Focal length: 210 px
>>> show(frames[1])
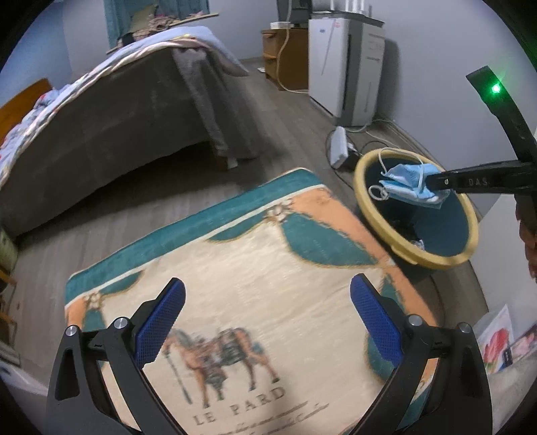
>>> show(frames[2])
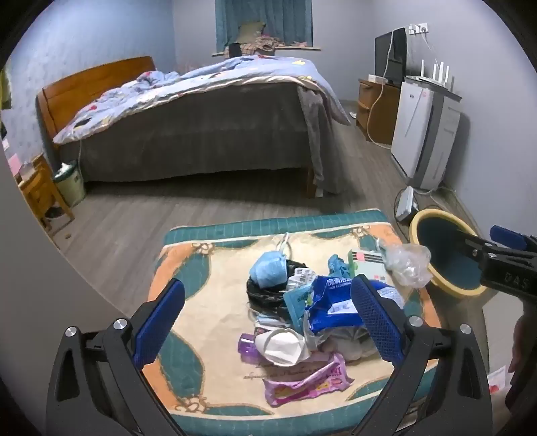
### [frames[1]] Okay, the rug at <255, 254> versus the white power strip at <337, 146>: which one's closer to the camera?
That would be the rug.

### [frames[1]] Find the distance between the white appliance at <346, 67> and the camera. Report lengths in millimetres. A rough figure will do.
That's 663 mm.

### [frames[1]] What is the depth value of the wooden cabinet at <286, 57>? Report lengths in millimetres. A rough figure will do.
Maybe 1077 mm.

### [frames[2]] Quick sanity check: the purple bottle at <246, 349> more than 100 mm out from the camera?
yes

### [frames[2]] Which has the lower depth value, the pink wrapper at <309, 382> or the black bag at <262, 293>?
The pink wrapper is the nearer one.

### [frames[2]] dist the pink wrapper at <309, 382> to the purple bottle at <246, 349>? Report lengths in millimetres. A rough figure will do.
Close to 96 mm.

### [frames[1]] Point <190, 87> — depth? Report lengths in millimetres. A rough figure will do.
It's 434 mm away.

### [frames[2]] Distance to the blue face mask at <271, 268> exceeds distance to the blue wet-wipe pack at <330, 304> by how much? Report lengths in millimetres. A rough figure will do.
It's 65 mm farther away.

